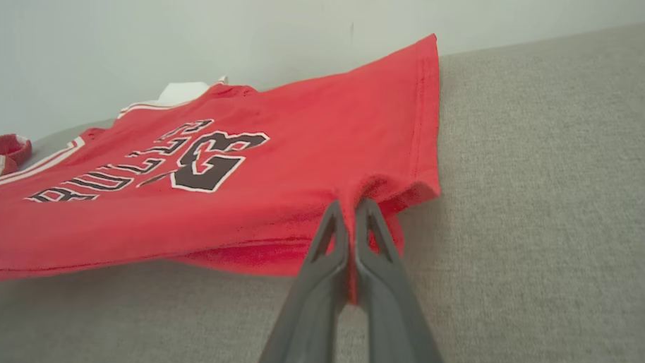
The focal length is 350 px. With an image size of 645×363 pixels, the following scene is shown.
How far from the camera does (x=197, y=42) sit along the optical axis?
597 mm

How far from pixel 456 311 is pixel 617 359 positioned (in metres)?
0.06

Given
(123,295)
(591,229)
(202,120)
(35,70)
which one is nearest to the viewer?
(591,229)

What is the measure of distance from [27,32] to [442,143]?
0.80 m

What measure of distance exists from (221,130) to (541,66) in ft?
0.93

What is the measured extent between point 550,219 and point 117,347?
0.827ft

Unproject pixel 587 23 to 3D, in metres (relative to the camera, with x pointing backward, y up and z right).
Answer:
(-0.405, 0.204, 0.339)

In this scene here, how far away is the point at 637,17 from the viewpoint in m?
0.38

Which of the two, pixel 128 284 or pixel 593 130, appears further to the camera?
pixel 128 284

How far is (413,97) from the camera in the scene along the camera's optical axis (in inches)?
10.47

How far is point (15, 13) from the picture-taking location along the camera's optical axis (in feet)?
2.17

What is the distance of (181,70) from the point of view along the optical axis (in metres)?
0.64

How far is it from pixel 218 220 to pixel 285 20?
0.44 meters

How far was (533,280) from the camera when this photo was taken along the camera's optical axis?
14.3 centimetres

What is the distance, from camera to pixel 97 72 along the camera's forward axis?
2.289 ft

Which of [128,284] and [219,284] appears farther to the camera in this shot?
[128,284]

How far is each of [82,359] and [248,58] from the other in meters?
0.49

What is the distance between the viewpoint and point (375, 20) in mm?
491

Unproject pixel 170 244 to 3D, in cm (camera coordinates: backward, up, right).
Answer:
(-17.8, -3.1, -7.4)

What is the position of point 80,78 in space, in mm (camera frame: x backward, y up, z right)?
(-720, 198, -461)

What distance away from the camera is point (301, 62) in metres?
0.57

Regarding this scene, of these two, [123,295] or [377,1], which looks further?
[377,1]

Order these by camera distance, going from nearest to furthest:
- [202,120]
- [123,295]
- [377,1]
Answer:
[123,295]
[202,120]
[377,1]
